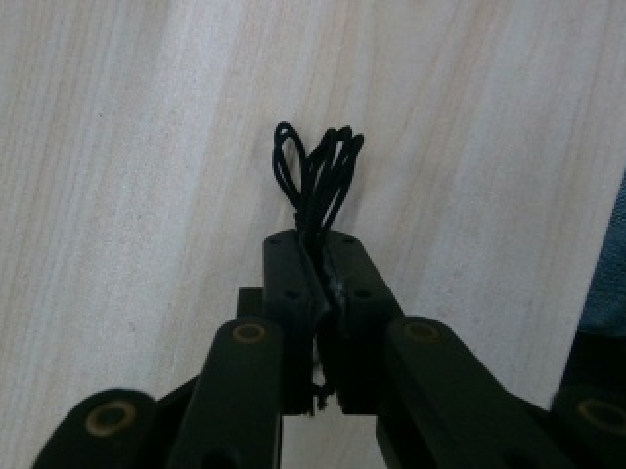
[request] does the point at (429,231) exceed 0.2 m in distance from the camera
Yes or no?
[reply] No.
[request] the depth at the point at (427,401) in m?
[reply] 0.058 m.
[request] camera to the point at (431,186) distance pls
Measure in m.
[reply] 0.117 m.
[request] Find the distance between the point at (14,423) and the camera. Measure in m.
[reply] 0.109 m.
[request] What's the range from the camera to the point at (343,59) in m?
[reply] 0.113 m.
